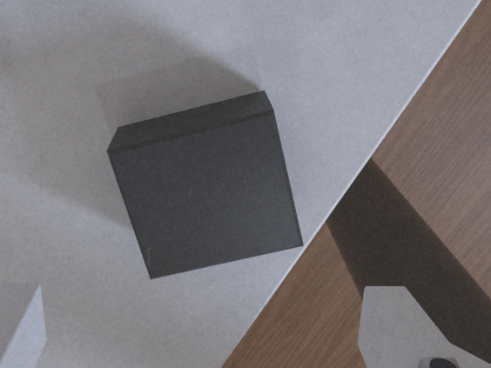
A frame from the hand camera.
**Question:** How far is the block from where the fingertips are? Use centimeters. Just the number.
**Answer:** 5.7

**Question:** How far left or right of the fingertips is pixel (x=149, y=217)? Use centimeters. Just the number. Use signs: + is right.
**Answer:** -1.8

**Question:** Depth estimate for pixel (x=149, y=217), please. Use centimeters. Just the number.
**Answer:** 18.1

